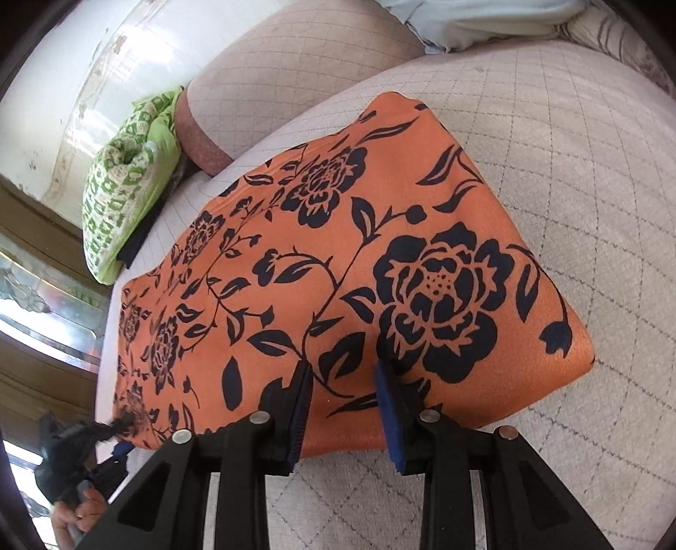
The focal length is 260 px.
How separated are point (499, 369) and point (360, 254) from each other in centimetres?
8.8

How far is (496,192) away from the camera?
14.1 centimetres

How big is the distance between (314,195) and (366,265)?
0.259 feet

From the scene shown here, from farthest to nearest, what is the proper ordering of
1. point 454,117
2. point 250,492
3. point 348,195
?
1. point 454,117
2. point 348,195
3. point 250,492

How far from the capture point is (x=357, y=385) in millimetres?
105

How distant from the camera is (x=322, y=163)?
0.205 m

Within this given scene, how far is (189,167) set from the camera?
20.61 inches

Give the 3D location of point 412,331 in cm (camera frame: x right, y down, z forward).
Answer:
(3.0, 2.3, 10.2)

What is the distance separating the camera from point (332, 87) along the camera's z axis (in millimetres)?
370

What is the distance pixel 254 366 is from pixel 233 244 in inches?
4.67

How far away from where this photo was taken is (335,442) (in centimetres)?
9.6

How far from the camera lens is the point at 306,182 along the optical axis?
20.3cm

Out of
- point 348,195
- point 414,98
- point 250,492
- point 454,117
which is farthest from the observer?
point 414,98

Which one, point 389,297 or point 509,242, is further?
point 389,297

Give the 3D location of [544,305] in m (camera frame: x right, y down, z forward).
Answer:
(0.070, 0.009, 0.069)

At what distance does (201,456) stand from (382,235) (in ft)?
0.405

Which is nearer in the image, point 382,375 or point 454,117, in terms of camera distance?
point 382,375

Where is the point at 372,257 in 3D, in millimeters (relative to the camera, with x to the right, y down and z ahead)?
(17, -9, 131)

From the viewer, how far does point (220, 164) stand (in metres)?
0.475

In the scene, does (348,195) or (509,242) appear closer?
(509,242)

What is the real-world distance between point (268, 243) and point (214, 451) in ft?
0.487

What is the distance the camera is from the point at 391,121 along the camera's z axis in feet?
0.547

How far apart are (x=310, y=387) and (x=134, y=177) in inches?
19.95
